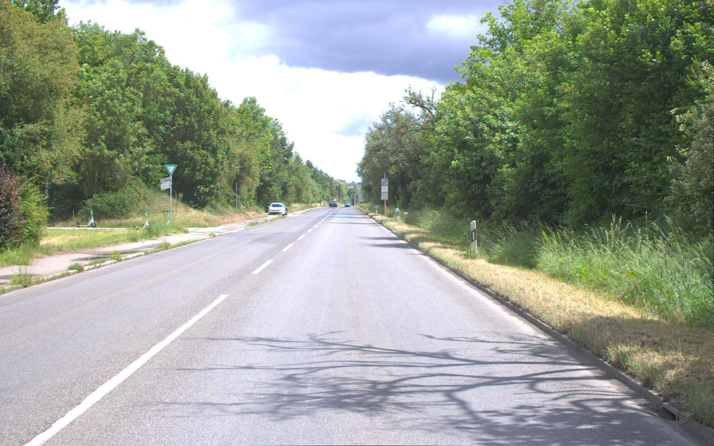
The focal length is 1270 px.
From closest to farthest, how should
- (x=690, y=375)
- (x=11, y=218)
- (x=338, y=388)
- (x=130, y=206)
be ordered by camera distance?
1. (x=690, y=375)
2. (x=338, y=388)
3. (x=11, y=218)
4. (x=130, y=206)

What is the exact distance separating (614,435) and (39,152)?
32.3 meters

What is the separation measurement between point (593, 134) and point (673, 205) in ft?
10.9

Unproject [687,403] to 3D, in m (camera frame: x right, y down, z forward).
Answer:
(2.40, 1.33, 9.21)

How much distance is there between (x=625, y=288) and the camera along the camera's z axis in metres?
19.3

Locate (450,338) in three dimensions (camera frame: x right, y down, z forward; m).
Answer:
(1.09, 1.35, 14.47)

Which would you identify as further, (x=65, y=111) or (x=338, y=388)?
(x=65, y=111)

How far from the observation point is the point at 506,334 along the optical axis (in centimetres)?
1481

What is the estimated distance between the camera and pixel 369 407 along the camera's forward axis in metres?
9.55

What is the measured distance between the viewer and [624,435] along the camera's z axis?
27.9 ft

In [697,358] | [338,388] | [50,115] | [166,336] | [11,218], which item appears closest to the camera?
[338,388]

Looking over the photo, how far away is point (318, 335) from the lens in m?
14.7

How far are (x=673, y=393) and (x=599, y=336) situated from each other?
10.5 feet

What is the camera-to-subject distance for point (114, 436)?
8253 mm

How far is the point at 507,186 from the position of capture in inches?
1717

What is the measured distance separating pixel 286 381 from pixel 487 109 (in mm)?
33265

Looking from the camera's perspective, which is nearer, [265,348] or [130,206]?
[265,348]

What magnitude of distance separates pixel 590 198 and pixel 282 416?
88.0ft

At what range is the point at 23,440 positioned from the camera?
323 inches

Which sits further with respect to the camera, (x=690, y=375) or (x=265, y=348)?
(x=265, y=348)

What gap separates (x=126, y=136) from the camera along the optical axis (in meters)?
79.1

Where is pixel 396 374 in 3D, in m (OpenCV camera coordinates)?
(0.37, 1.38, 11.40)

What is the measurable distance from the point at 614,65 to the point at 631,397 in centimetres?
2006
